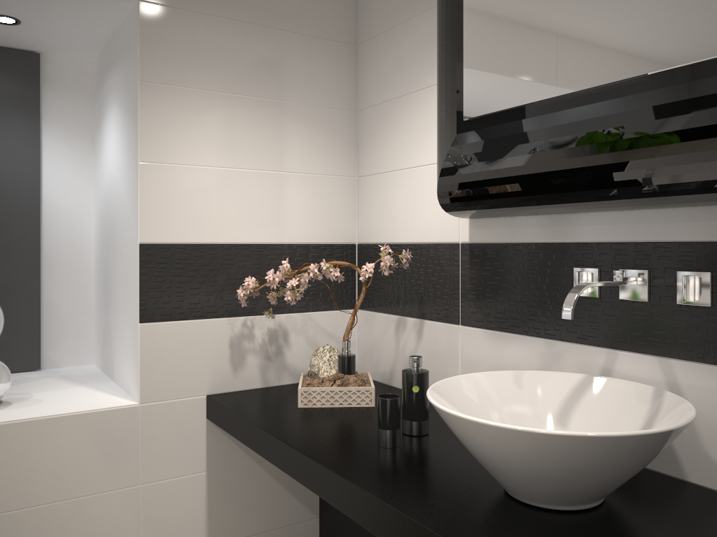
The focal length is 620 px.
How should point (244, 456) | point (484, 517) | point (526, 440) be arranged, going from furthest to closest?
point (244, 456)
point (484, 517)
point (526, 440)

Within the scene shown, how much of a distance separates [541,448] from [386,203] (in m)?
1.44

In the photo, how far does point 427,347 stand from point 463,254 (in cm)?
38

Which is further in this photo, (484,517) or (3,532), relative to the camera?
(3,532)

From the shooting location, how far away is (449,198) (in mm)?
1861

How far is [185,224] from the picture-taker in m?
2.23

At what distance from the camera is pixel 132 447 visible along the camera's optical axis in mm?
2134

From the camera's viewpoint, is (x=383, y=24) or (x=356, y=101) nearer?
(x=383, y=24)

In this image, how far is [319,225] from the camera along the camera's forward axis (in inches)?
99.6

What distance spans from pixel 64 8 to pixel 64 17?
0.32 ft

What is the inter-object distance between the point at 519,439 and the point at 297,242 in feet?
4.87

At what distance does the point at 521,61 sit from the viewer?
1519 mm

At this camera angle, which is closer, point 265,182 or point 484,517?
point 484,517

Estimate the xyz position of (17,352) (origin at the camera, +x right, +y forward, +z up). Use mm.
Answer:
(-1467, 2667, -447)

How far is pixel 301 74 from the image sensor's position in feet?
8.15

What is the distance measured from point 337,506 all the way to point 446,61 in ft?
4.03

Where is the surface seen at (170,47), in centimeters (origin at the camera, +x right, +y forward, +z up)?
(-67, 220, 71)

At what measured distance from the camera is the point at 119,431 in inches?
83.1

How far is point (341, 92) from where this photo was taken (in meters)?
2.58

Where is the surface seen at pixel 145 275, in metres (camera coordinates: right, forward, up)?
(-0.74, 2.16, -0.10)

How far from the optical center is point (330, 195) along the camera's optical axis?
8.39 feet

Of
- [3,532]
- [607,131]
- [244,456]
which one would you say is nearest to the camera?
[607,131]

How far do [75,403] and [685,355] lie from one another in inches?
75.0
